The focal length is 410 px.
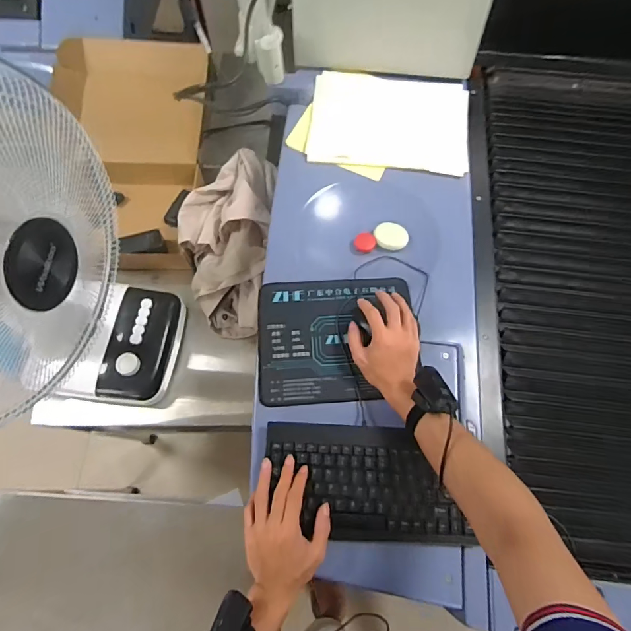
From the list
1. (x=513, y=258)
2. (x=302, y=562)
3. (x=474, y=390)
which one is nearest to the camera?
(x=302, y=562)

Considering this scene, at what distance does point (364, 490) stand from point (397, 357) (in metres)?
0.189

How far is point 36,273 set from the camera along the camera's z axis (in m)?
0.553

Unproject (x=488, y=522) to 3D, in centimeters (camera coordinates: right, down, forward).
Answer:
(17.4, 20.8, 41.5)

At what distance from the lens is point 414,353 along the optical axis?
0.608 metres

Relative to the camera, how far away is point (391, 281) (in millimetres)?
719

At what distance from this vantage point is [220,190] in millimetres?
979

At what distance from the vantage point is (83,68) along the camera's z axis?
3.541 ft

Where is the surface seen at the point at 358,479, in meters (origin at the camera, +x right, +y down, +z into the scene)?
(0.060, 0.227, 0.573)

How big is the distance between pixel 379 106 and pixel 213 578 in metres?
1.019

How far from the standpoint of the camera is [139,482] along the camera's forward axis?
1.415 m

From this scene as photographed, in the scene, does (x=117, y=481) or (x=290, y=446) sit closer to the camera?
(x=290, y=446)

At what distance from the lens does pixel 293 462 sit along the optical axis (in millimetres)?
570

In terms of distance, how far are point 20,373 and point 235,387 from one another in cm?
44.5

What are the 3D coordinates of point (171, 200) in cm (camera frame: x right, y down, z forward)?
(-37.8, -30.3, 108.6)

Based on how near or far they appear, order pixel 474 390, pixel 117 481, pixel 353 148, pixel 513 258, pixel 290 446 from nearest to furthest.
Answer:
pixel 290 446 < pixel 474 390 < pixel 513 258 < pixel 353 148 < pixel 117 481

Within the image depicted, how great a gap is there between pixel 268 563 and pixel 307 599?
0.959 m

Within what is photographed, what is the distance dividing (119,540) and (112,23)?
1278 mm

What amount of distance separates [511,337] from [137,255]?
84.3cm

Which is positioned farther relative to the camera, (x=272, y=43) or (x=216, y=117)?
(x=216, y=117)

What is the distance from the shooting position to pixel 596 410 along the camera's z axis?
66.3cm

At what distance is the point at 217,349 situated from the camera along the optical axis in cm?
100.7

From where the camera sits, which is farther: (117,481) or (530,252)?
(117,481)
